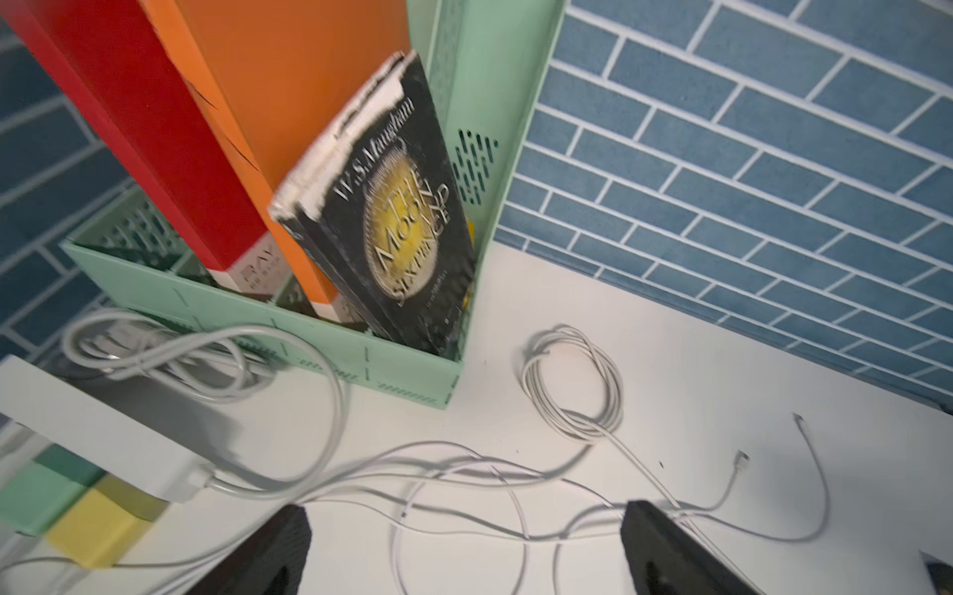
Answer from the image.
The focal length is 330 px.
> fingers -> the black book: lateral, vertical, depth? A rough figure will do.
left: 67 mm, then up: 45 mm, then forward: 168 mm
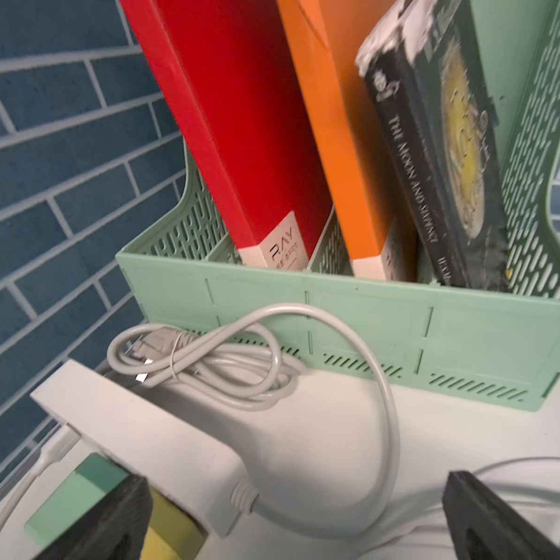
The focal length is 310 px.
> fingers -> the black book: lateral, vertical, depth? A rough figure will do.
right: 49 mm, then up: 110 mm, then forward: 96 mm
